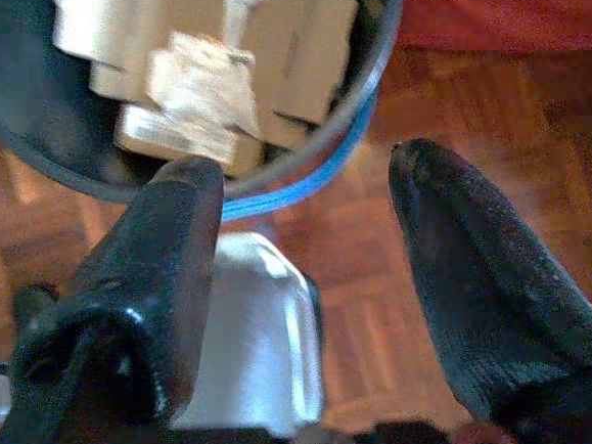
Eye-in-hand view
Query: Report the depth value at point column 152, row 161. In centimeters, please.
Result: About 37.2 cm.
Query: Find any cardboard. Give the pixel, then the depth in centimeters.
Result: column 197, row 76, 36.9 cm
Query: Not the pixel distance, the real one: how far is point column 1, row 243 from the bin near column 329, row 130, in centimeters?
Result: Approximately 55.0 cm.
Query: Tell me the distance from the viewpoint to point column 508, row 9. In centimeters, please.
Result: 40.6 cm, roughly.
